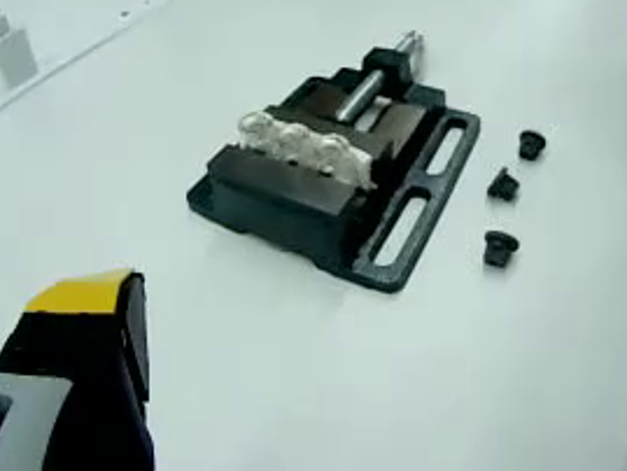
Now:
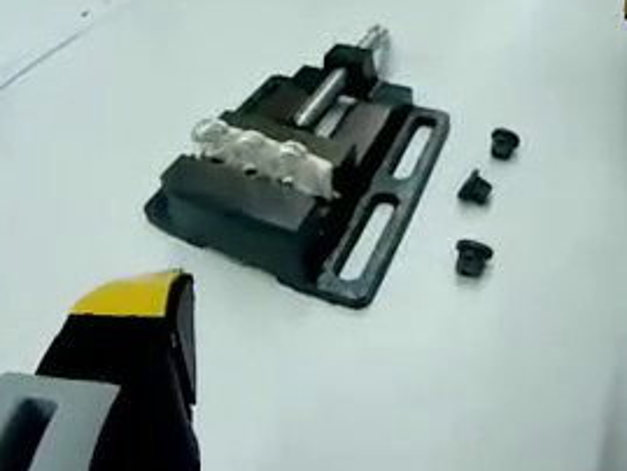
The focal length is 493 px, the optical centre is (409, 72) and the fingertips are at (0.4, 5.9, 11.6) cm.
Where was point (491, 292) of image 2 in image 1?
[517, 281]
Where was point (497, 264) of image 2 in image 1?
[523, 255]
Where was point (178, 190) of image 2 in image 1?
[224, 177]
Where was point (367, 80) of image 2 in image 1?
[402, 82]
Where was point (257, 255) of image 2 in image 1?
[296, 241]
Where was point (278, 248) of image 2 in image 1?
[317, 234]
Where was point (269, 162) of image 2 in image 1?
[311, 153]
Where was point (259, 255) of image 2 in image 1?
[298, 241]
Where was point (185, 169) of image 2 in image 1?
[231, 158]
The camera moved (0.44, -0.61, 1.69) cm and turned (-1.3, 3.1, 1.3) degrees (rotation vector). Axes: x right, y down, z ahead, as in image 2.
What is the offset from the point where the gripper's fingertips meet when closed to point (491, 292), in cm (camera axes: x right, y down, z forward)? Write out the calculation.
In image 1: (517, 281)
Lens distortion: large, but it mostly cancels out here
With the camera's turn undone = (517, 281) rotated by (1.3, -3.1, -1.3) degrees = (493, 264)
Shift in y = 264 - 292 = -28 px
Pixels from centre = 264 - 72 = 192 px
Depth = (focal length * move down - pixels from centre * move ahead) / shift = (493 * (-0.61) - 192 * 1.69) / (-28) = (-300.73 - 324.48) / (-28) = -625.21 / (-28) = 22.3 cm
Right of the camera ~ 4.1 cm
Down from the camera ~ 10.8 cm
From the fingertips = (right, down, depth) - fingertips = (4.1, 10.8, 22.3) - (0.4, 5.9, 11.6) = (3.7, 4.9, 10.7) cm
Between the fingers? no
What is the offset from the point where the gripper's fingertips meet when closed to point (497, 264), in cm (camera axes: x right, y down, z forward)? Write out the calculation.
In image 1: (523, 255)
Lens distortion: large, but it mostly cancels out here
With the camera's turn undone = (523, 255) rotated by (1.3, -3.1, -1.3) degrees = (498, 238)
Shift in y = 238 - 264 = -26 px
Pixels from centre = 238 - 72 = 166 px
Depth = (focal length * move down - pixels from centre * move ahead) / shift = (493 * (-0.61) - 166 * 1.69) / (-26) = (-300.73 - 280.54) / (-26) = -581.27 / (-26) = 22.4 cm
Right of the camera ~ 4.3 cm
Down from the camera ~ 9.4 cm
From the fingertips = (right, down, depth) - fingertips = (4.3, 9.4, 22.4) - (0.4, 5.9, 11.6) = (3.9, 3.5, 10.8) cm
Between the fingers? no
